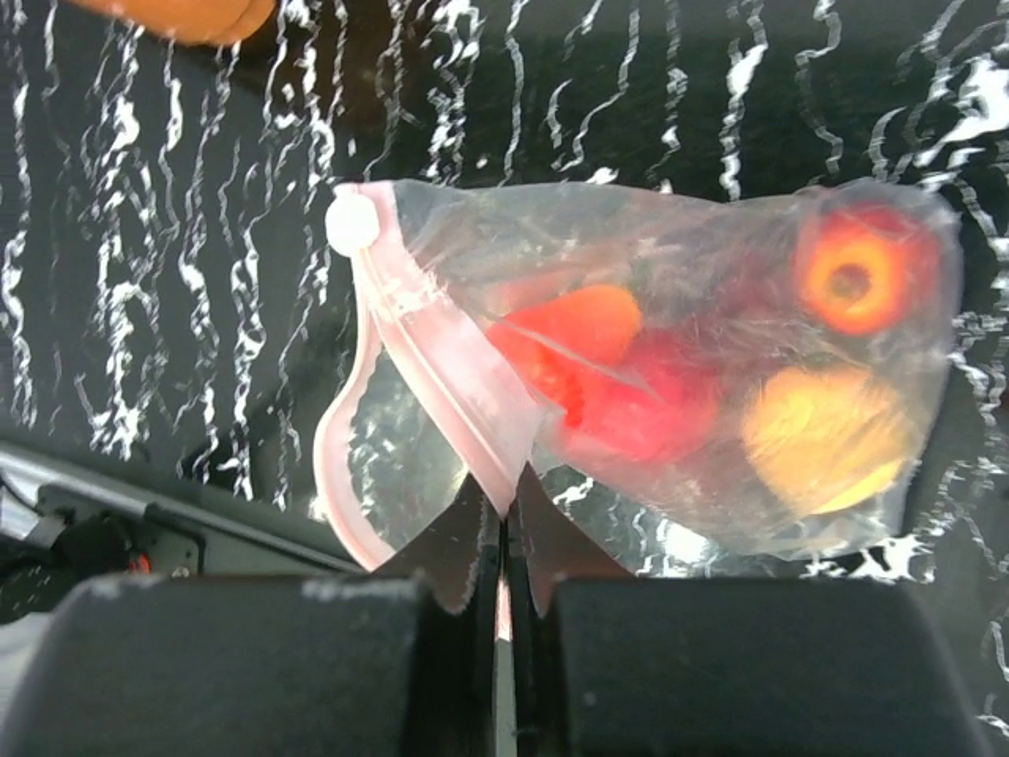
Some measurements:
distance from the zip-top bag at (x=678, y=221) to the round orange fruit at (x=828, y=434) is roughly 0.158 m
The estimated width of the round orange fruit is 0.090 m.
